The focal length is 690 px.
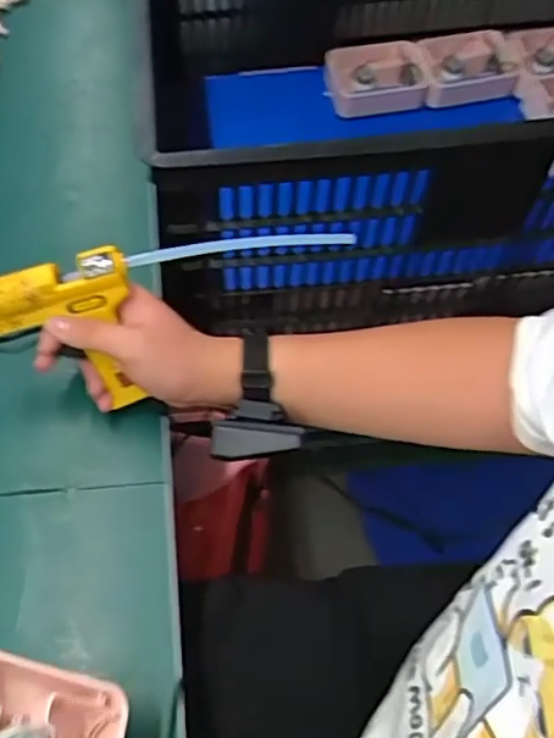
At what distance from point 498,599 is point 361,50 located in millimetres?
865

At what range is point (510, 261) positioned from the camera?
81.6cm

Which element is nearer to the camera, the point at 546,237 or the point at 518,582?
the point at 518,582

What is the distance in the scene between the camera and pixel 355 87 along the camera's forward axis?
99.2cm

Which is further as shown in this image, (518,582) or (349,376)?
(349,376)

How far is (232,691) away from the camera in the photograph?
56.8 centimetres

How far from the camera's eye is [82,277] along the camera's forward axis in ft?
1.60

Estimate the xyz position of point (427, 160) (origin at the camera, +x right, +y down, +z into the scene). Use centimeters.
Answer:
(13.3, -18.8, 63.6)

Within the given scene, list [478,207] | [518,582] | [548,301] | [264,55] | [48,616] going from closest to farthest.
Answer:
[518,582]
[48,616]
[478,207]
[548,301]
[264,55]

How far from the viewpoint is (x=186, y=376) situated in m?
0.51

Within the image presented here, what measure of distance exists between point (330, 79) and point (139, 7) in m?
0.30

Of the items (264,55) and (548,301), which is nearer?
(548,301)

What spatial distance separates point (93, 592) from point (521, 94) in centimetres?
89.4

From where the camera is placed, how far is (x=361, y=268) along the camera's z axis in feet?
2.56

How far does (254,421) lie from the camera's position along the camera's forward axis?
0.52m

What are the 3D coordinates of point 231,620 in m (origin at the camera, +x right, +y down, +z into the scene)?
(-0.040, 0.215, 0.582)

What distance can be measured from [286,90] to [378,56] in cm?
13.9

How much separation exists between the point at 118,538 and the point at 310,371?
19.3cm

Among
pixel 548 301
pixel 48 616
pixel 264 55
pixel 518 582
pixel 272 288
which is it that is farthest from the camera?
pixel 264 55

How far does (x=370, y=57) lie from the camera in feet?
3.32

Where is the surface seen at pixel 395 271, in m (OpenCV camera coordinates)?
(0.131, -0.109, 0.788)

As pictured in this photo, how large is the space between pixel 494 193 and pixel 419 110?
366 mm

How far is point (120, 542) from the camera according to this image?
1.675 feet
